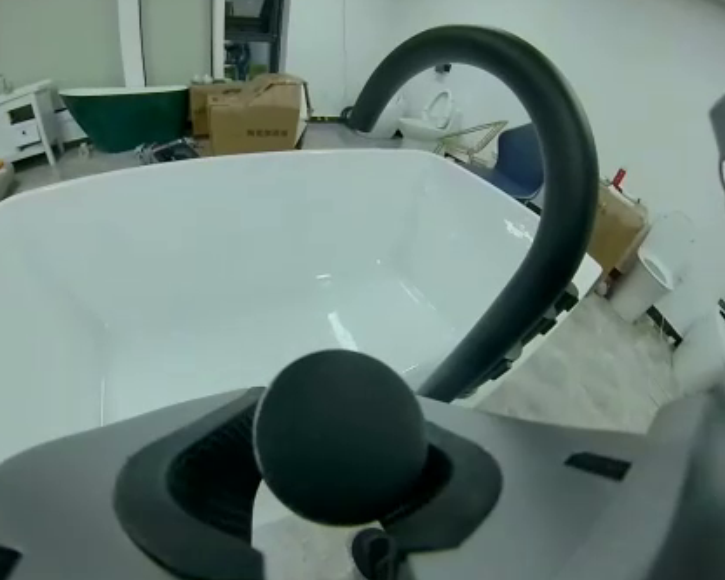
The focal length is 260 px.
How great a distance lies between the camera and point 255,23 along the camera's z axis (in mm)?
2002

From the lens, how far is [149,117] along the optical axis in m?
1.580

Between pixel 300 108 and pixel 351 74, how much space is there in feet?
6.107

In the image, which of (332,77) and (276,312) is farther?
(332,77)

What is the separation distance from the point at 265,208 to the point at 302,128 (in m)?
1.795

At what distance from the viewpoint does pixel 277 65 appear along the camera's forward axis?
248.0 centimetres

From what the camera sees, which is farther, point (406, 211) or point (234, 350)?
point (406, 211)

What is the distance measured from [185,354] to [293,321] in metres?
0.369

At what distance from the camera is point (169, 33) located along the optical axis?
5.006 ft

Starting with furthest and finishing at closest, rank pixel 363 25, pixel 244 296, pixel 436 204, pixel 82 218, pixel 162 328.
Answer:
pixel 363 25
pixel 436 204
pixel 244 296
pixel 162 328
pixel 82 218

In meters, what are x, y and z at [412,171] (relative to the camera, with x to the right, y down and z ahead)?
(0.209, -0.461, 0.983)

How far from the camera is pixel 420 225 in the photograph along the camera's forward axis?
1.071m

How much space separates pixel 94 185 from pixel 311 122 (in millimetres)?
3497

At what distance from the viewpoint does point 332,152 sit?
76.0 centimetres

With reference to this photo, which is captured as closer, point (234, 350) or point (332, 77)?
point (234, 350)

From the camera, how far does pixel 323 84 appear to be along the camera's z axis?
2.899 m

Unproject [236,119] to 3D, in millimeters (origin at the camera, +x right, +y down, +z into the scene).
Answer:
(-964, -1376, 1662)

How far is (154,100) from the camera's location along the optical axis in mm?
1505

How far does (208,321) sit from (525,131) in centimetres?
202.8

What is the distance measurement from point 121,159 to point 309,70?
255.6cm

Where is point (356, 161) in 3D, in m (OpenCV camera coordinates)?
(-0.009, -0.434, 0.825)

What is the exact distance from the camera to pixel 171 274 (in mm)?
644

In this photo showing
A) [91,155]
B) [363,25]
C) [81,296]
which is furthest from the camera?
[363,25]
